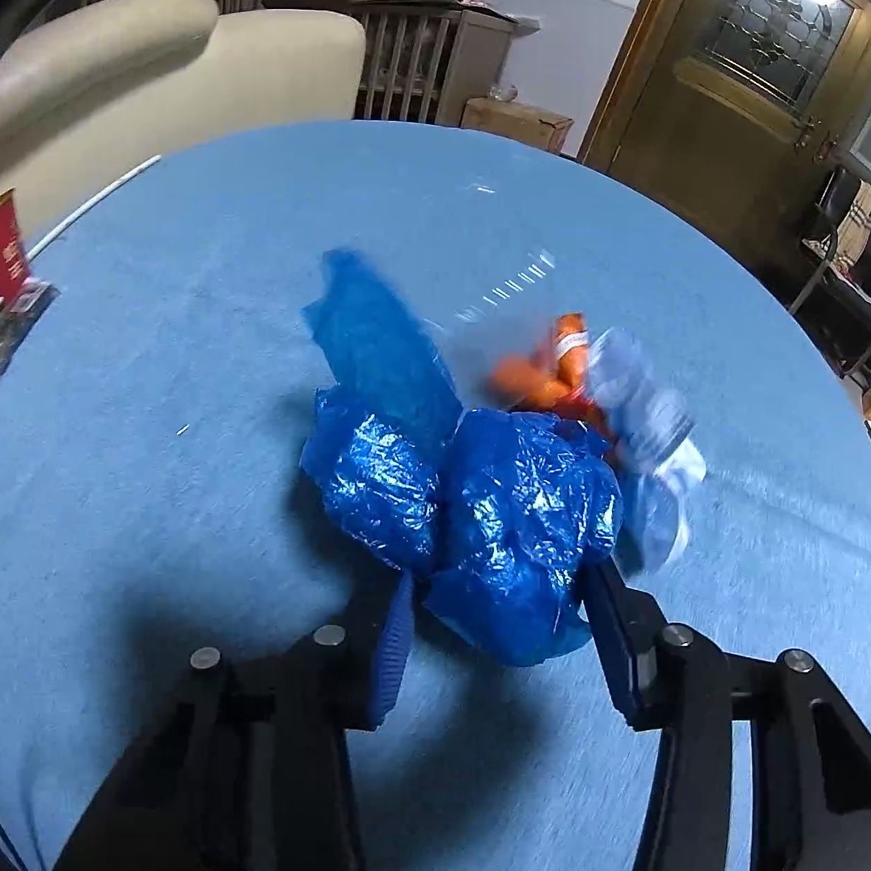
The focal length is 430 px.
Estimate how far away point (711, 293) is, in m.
0.314
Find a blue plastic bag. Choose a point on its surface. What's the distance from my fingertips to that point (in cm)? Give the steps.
Where the fingertips would meet: pixel (495, 556), depth ≈ 13.1 cm
Blue plastic bag: pixel (531, 501), depth ≈ 9.8 cm
Ahead = object depth - fingertip depth = 9.8 - 13.1 = -3.3 cm
Right of the fingertips ≈ 0.8 cm
Down from the fingertips ≈ -2.2 cm
Straight-line distance = √(ahead² + right² + down²) = √((-3.3)² + 0.8² + (-2.2)²) = 4.0 cm
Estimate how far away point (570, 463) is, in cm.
10.3
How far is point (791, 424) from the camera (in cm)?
24.4
